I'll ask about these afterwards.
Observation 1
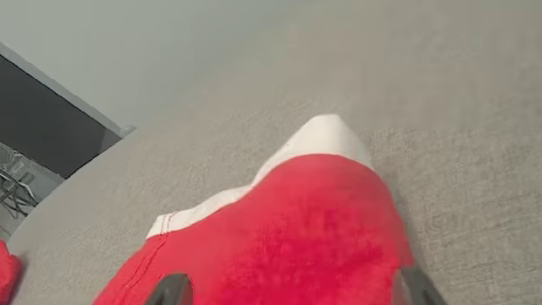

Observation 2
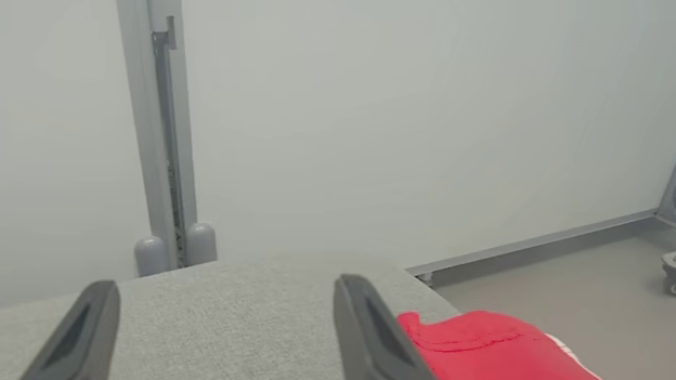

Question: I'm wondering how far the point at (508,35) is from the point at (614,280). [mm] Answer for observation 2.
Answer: approximately 515 mm

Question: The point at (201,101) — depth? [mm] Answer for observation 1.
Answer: approximately 410 mm

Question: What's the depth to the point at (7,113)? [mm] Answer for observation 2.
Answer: approximately 524 mm

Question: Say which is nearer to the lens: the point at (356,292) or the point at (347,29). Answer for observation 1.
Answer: the point at (356,292)

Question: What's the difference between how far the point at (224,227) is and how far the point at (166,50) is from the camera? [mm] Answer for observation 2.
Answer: approximately 129 mm

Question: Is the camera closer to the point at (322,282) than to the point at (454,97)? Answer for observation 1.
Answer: yes

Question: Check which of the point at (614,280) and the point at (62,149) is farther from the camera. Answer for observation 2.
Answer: the point at (614,280)

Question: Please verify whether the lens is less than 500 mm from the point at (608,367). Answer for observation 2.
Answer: no

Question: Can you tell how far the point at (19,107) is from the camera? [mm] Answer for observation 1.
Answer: approximately 1676 mm

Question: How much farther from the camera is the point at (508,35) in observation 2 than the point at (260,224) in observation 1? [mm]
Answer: 612 mm

